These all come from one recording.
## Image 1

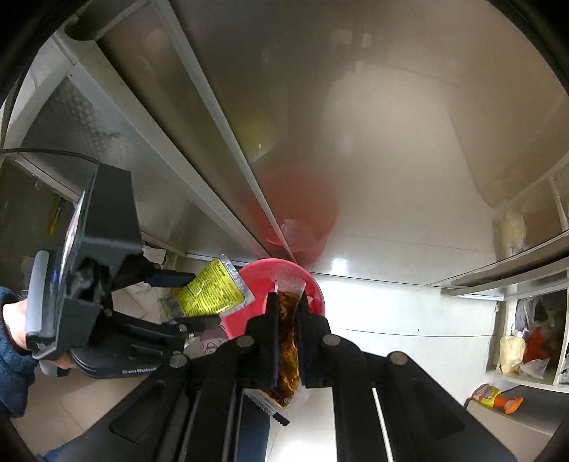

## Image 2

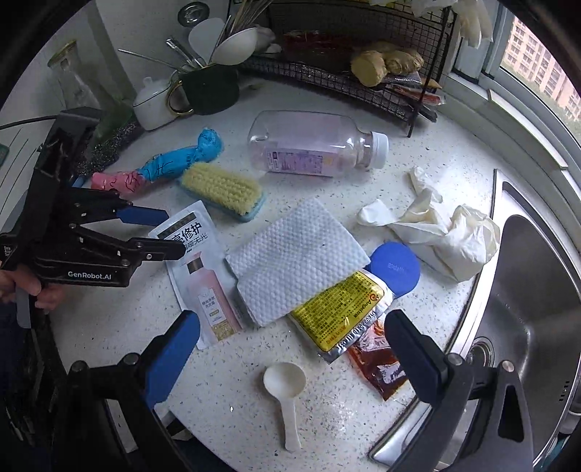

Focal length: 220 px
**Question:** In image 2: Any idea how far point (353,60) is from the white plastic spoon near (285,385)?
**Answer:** about 34.7 centimetres

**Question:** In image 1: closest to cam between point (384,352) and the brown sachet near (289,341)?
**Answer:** the brown sachet near (289,341)

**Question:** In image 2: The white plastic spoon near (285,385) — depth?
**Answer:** about 13.6 centimetres

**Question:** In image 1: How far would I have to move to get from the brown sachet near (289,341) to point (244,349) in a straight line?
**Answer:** about 3.4 centimetres

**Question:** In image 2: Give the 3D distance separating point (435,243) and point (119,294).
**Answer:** about 30.1 centimetres

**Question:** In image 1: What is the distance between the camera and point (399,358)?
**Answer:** about 6.0 centimetres

